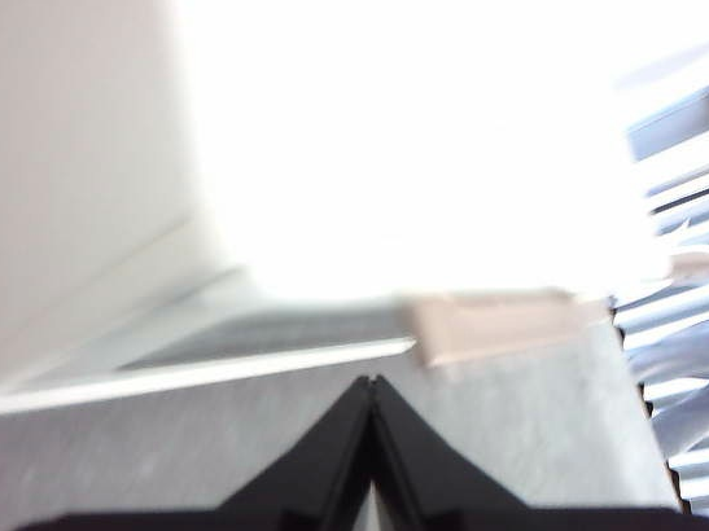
which of the spot at (529,227) and the spot at (153,453) does the camera see from farther away
The spot at (153,453).

So how far away from us is the spot at (192,255) in this picture?
0.126 m.

So how far away from us is the spot at (344,16) in this picture?
0.166 m.

Estimate depth: the spot at (486,200).
0.205 m.

For the spot at (38,368) and the spot at (406,474), whose distance to the camera is larger?
The spot at (38,368).

need distance the spot at (192,255) to the spot at (38,368)
0.091 m.

